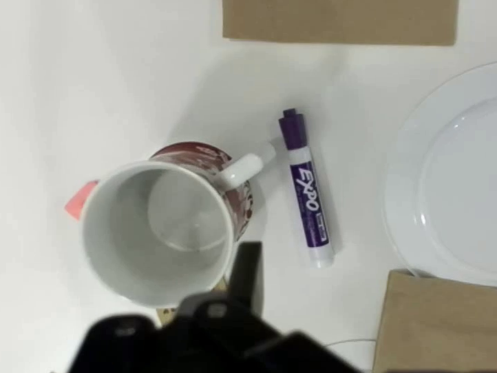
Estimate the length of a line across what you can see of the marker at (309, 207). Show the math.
Real span ≈ 12.1 cm
Endpoints: (289, 109), (322, 264)
Span in the image = √((322 - 289)² + (264 - 109)²) = 158 px
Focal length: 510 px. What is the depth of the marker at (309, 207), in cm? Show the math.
Distance = focal length × real span / span in the image = 510 × 12.1 / 158 = 39.1 cm
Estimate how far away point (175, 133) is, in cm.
38.1
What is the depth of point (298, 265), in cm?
40.5
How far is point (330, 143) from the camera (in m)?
0.380
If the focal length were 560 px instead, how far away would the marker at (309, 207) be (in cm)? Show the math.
Distance = focal length × real span / span in the image = 560 × 12.1 / 158 = 42.9 cm
